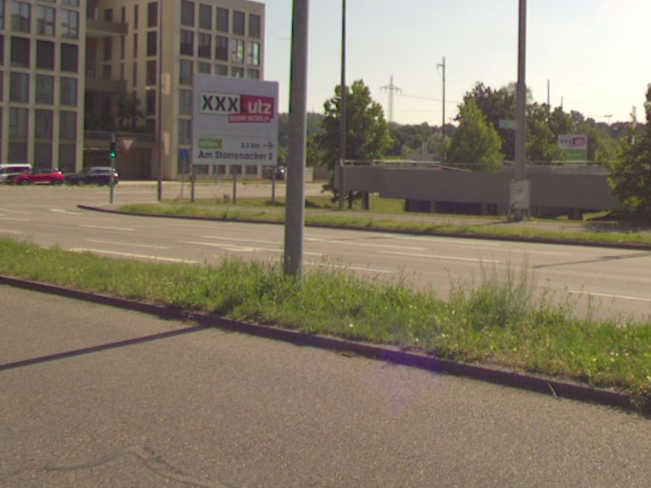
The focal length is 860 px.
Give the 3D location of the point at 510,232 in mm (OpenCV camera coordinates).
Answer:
(4922, -267, 22593)

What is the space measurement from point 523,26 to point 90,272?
757 inches

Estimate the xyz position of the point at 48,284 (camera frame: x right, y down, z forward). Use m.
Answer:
(-3.10, 0.42, 10.33)

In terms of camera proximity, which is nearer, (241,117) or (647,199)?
(647,199)

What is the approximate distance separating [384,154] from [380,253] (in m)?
39.6

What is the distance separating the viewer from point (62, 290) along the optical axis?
10.1 m

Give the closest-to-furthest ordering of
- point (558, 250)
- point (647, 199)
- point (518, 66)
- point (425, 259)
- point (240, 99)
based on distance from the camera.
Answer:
point (425, 259) < point (558, 250) < point (647, 199) < point (518, 66) < point (240, 99)

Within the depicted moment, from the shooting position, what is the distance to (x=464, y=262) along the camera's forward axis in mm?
15549

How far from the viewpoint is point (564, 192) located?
31.9 metres

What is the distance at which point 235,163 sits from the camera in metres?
43.1

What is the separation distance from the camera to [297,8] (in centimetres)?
832

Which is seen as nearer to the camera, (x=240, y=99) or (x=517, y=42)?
(x=517, y=42)

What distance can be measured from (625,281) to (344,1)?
23.0 meters

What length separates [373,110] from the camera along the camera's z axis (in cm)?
5555

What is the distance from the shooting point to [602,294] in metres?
10.7

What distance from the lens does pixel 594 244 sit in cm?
1989

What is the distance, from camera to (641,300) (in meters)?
10.1

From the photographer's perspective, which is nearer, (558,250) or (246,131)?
(558,250)

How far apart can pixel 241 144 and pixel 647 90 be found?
22918 millimetres

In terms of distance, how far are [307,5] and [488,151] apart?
58.3 metres

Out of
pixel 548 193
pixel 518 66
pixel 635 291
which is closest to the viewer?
pixel 635 291

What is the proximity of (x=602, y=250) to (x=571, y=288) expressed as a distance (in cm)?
843

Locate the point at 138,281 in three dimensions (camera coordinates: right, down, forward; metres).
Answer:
(-2.04, 0.38, 9.98)
